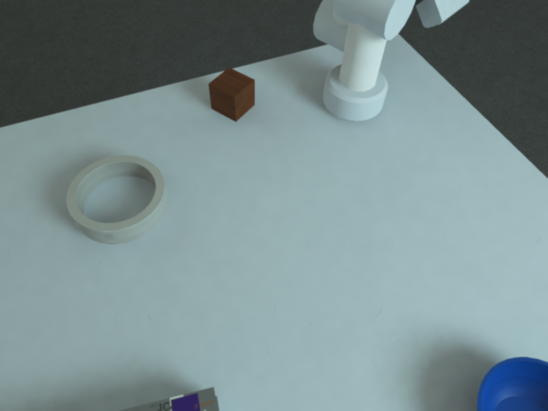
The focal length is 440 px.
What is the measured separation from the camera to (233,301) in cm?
39.2

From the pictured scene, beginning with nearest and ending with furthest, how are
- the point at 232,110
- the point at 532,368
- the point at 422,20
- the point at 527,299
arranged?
1. the point at 532,368
2. the point at 527,299
3. the point at 232,110
4. the point at 422,20

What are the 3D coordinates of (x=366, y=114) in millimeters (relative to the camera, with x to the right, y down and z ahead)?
(108, -108, 519)

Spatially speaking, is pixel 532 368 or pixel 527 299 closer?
pixel 532 368

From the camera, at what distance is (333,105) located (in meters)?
0.522

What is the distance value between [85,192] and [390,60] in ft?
1.395

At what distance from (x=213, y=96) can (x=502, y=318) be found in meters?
0.378

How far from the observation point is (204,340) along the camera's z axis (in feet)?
1.215

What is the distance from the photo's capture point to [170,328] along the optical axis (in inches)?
14.78

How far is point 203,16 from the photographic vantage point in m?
2.289

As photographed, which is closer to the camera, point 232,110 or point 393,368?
point 393,368

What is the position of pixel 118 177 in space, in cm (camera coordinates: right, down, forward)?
(-16.6, -3.0, 47.0)

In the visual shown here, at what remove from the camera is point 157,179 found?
440 mm

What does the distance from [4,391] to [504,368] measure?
38.7cm

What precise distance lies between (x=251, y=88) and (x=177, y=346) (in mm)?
300

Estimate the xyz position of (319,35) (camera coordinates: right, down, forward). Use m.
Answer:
(0.053, -0.196, 0.509)

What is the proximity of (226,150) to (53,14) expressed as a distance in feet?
7.435

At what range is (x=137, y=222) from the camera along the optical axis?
16.08 inches

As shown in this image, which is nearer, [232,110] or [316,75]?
[232,110]

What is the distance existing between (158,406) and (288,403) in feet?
0.323

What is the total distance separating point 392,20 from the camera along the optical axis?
1.404 ft

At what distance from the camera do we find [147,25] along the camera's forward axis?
2.228 metres

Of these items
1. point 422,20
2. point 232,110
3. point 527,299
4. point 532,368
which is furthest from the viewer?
point 422,20
